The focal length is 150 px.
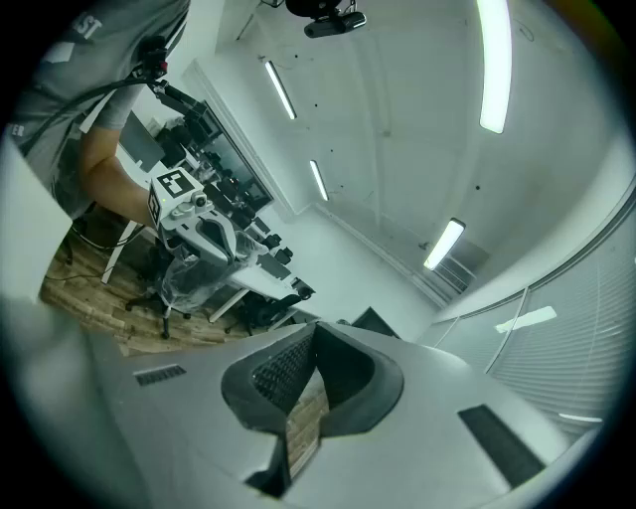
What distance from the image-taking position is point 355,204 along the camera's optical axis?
4277mm

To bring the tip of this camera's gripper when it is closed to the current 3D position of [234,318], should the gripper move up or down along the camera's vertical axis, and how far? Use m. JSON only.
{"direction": "down", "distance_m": 1.042}

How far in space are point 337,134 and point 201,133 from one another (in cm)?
382.4

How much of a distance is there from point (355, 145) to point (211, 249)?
11.660 ft

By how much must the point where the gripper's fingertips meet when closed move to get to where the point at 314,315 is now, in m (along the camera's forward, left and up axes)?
(3.074, 0.118, -1.408)

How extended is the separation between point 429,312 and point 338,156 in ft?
14.596

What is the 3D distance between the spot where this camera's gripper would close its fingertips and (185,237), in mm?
257

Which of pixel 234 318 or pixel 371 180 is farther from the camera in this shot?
pixel 371 180

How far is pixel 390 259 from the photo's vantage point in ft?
11.862

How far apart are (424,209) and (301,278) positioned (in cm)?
370.0

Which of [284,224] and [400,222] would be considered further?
[284,224]

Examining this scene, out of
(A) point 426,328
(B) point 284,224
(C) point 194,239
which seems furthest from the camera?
(B) point 284,224

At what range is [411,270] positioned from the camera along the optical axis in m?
3.185

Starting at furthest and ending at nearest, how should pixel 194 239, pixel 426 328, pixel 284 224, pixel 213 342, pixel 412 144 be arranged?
pixel 284 224
pixel 426 328
pixel 412 144
pixel 213 342
pixel 194 239

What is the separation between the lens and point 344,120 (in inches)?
98.05

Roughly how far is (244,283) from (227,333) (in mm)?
890

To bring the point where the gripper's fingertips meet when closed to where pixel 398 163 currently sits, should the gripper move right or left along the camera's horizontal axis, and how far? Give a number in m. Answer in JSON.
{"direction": "right", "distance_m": 1.503}

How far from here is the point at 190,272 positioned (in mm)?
859

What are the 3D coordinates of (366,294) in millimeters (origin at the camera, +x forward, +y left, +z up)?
(3752, -1206, -1171)

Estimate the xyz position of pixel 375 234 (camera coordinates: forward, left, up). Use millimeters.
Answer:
(4358, -1657, 482)

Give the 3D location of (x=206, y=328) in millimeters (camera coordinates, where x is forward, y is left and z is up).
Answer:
(1464, 1404, -969)

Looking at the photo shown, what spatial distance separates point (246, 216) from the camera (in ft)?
10.070

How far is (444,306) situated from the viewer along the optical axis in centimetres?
260.2

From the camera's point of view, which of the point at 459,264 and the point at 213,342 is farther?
the point at 459,264

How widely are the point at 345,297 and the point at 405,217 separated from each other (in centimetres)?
252.4

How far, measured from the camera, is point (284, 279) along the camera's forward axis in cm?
319.0

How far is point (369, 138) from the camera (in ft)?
7.625
